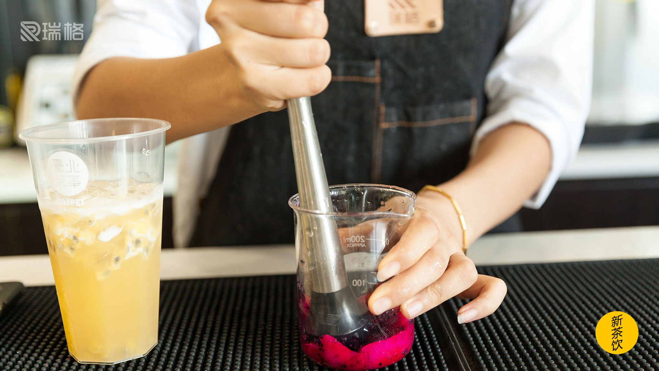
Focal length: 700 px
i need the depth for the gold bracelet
The distance between the camera and the gold bracelet comes out to 54.3 cm.
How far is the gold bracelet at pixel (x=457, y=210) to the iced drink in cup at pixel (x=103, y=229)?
The gold bracelet at pixel (x=457, y=210) and the iced drink in cup at pixel (x=103, y=229) sit about 26.6 cm from each other.
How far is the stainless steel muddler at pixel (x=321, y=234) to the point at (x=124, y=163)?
The straight-line distance between the stainless steel muddler at pixel (x=321, y=234) and the point at (x=124, y=163) is 12.6 cm.
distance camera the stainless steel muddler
Along the camera's viewing axis, the stainless steel muddler is 41.3 cm out.
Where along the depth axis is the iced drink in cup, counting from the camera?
Along the camera's viewing axis, the iced drink in cup is 41.8 cm out.
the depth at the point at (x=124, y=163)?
The photo places the point at (x=124, y=163) at a depth of 42.0 cm.
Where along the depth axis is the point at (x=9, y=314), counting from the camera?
Relative to the camera, the point at (x=9, y=314) sits at a depth of 49.8 cm.
